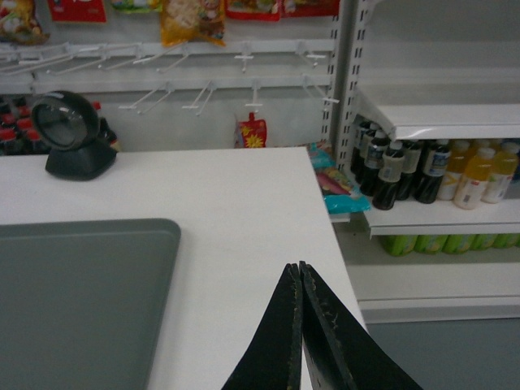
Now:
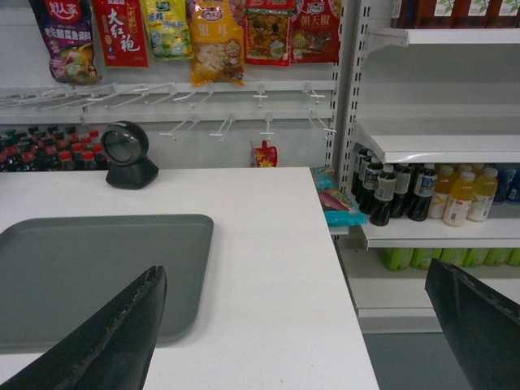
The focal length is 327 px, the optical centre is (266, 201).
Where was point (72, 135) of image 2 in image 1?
[22, 108]
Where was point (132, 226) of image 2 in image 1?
[72, 236]
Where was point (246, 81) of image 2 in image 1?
[228, 40]
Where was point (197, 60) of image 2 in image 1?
[166, 13]
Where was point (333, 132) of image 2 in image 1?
[332, 101]
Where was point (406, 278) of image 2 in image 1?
[410, 264]
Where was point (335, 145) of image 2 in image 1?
[333, 117]
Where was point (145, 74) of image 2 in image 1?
[104, 31]
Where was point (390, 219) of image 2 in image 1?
[395, 202]
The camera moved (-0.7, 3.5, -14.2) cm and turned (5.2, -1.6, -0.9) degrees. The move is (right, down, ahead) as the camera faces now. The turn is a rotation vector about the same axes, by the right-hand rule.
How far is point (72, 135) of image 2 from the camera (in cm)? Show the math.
In image 1: (22, 108)
Lens distortion: small
Corrected for the turn = (22, 108) rotated by (-5.2, 1.6, 0.9) degrees = (42, 137)
Shift in x = 42 - 72 = -30 px
Pixels from centre = 42 - 266 = -224 px
Depth = (focal length × move right - pixels from centre × move ahead) / shift = (327 × (-0.7) - (-224) × (-14.2)) / (-30) = (-228.9 - 3180.8) / (-30) = -3409.7 / (-30) = 113.7 cm
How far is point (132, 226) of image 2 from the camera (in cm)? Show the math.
In image 1: (72, 236)
Lens distortion: small
Corrected for the turn = (72, 236) rotated by (-5.2, 1.6, 0.9) degrees = (81, 263)
Shift in x = 81 - 132 = -51 px
Pixels from centre = 81 - 266 = -185 px
Depth = (focal length × move right - pixels from centre × move ahead) / shift = (327 × (-0.7) - (-185) × (-14.2)) / (-51) = (-228.9 - 2627) / (-51) = -2855.9 / (-51) = 56.0 cm
